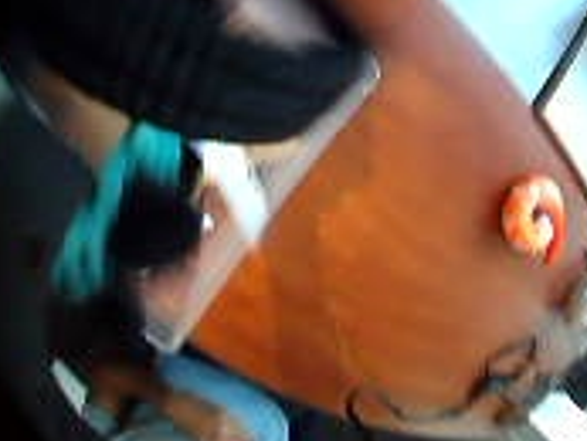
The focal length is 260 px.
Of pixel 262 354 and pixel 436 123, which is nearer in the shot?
pixel 436 123

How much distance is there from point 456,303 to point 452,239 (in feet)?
0.39

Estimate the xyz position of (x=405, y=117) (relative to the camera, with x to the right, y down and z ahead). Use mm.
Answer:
(131, -124, 272)

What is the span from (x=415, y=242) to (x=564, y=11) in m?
0.51

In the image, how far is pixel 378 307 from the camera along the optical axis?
0.36 meters

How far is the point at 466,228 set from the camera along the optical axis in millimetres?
312

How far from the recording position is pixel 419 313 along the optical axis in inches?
14.27

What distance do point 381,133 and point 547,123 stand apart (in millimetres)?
277

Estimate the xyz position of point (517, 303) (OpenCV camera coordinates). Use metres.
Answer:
(0.382, 0.189, 0.357)

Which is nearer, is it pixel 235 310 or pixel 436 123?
pixel 436 123

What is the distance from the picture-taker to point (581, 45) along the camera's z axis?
169mm

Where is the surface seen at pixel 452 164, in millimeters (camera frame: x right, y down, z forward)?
(204, -66, 284)

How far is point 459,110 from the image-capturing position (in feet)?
0.85

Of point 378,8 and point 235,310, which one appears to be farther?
point 235,310

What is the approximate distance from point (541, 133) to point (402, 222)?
0.28 m

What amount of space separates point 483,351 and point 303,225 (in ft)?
1.40

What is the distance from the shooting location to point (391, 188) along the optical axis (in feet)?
0.99

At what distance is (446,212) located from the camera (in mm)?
306

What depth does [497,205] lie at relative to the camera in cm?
29.7

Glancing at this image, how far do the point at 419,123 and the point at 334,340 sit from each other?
336mm

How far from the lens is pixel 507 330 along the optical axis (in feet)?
1.25
